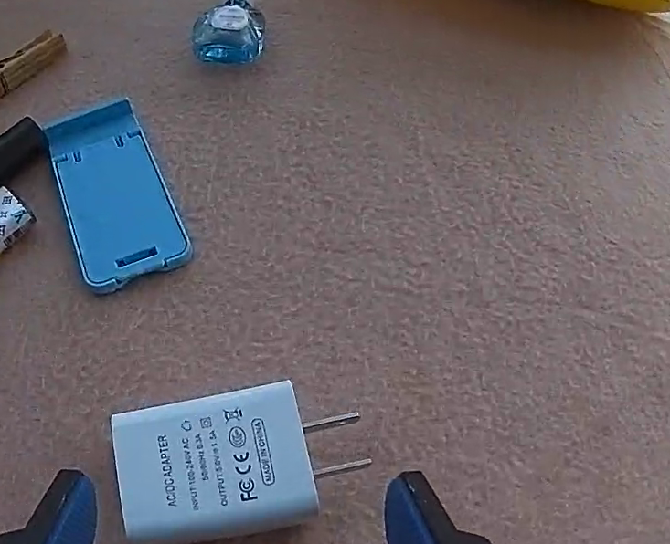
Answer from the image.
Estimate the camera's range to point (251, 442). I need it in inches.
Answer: 5.0 inches
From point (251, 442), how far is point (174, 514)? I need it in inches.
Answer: 1.0 inches
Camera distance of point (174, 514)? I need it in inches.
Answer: 4.6 inches
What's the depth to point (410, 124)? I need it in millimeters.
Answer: 220 millimeters
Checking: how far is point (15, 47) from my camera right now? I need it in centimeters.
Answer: 22.8 centimeters
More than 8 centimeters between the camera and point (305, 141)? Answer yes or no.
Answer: yes
